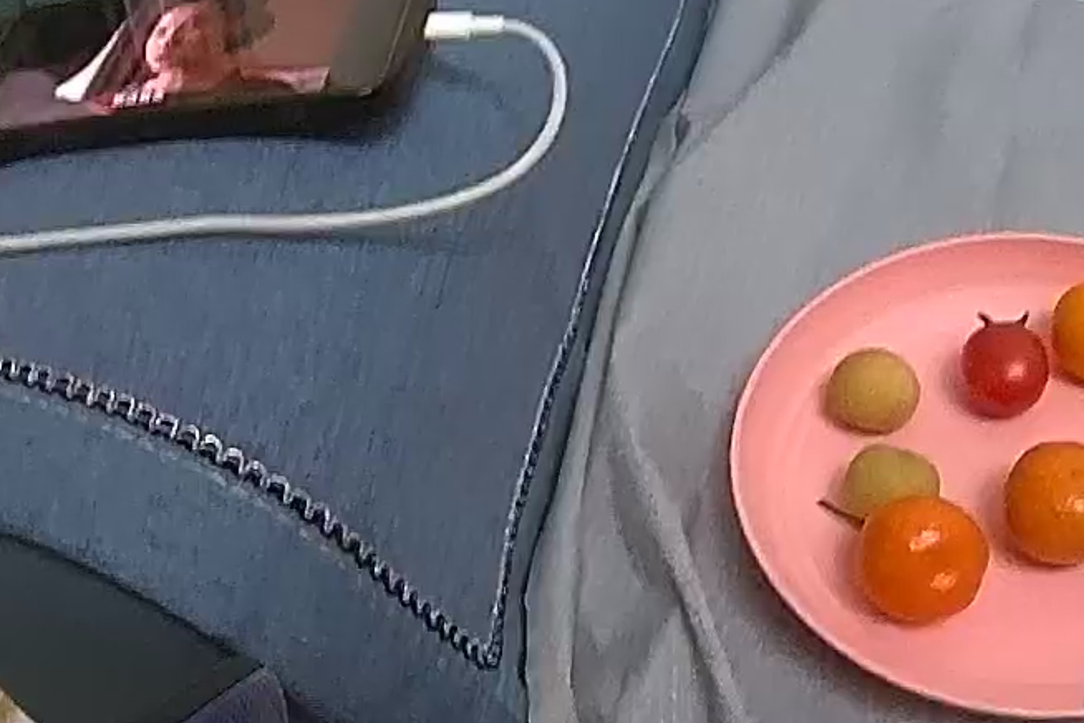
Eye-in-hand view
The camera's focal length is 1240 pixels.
To help a person at the camera spot the phone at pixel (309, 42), should I tell them it's left or right of the tomato at pixel (915, 551)?

left

A box must be placed so both the tomato at pixel (915, 551) and the phone are to its left in the image. Which one should it sit just beside, the phone or the tomato at pixel (915, 551)?

the tomato

A caption banner slides in from one edge of the photo. From which edge, top or bottom, must it come to cover the tomato at pixel (915, 551) before the phone?

bottom

